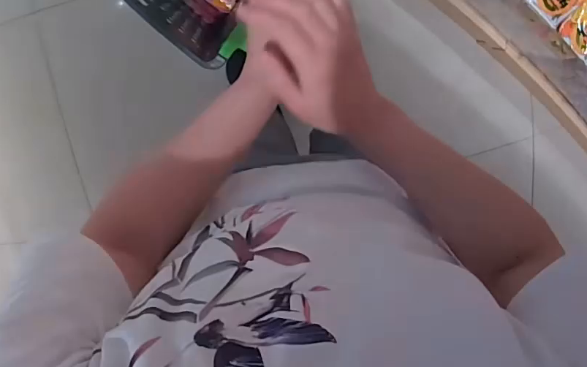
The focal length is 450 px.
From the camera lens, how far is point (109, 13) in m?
1.22

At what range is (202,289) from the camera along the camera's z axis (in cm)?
22.7

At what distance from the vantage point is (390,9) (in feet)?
4.24

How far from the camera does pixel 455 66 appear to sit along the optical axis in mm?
1348

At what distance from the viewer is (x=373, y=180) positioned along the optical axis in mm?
429

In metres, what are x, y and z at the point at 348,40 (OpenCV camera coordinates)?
(0.049, -0.115, 0.356)

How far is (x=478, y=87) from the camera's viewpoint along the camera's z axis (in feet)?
4.52

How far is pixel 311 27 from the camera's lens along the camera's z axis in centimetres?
33.7

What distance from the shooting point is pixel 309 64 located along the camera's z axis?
0.35 meters

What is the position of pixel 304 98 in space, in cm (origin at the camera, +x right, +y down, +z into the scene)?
(0.9, -6.8, 36.4)

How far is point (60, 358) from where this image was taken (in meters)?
0.18
